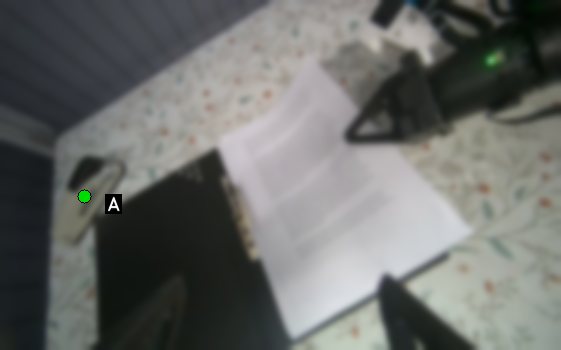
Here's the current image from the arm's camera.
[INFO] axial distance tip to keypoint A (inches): 9.7
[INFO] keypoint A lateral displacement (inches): 13.9 left
